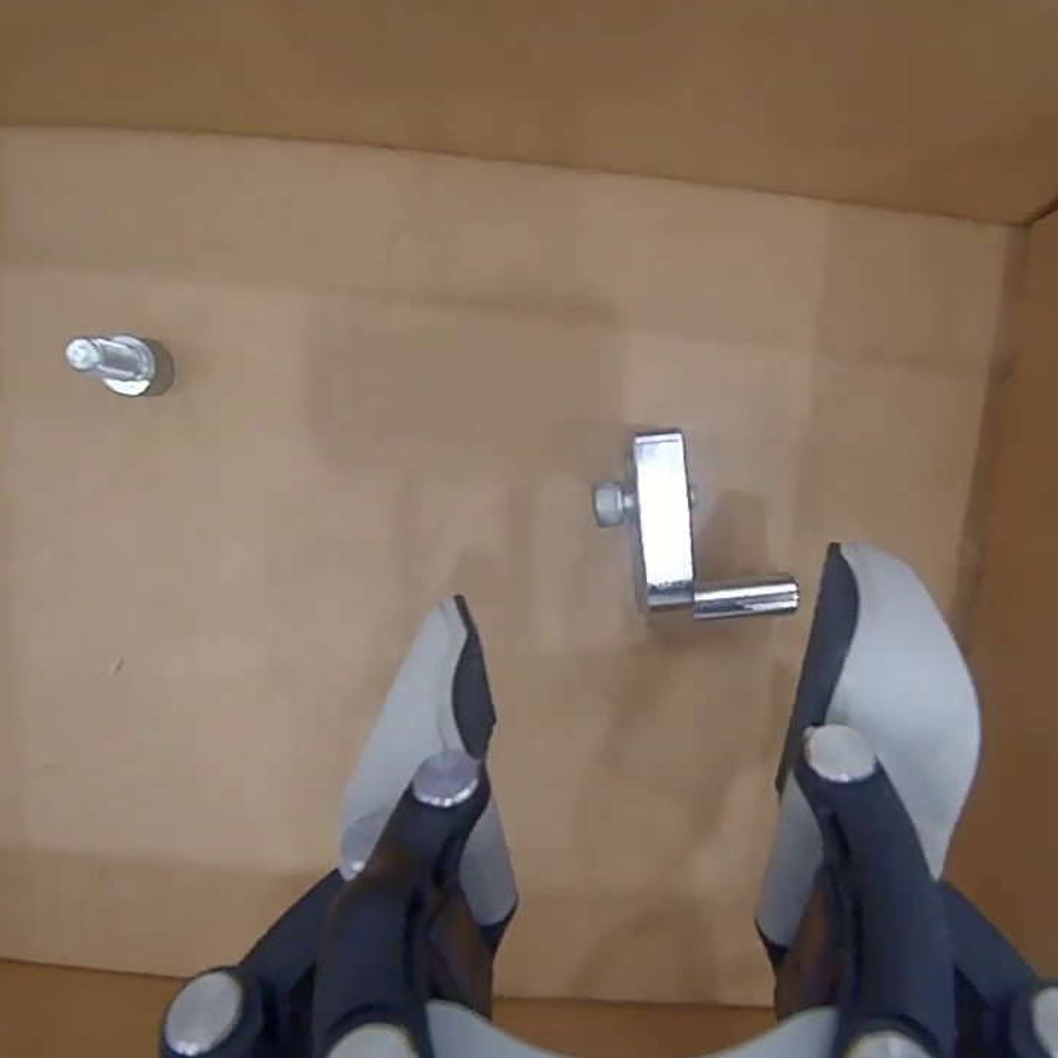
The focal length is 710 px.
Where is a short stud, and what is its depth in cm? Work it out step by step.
Position in the image: (119, 366)
Edge pixels: (66, 352), (173, 376)
Size in pixels = √((173 - 66)² + (376 - 352)²) = 110 px
Actual size ≈ 2.0 cm
Distance from the camera = focal length · actual size / size in pixels = 710 · 2.0 / 110 = 12.9 cm
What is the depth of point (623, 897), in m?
0.179
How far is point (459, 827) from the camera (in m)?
0.083
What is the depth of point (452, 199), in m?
0.149
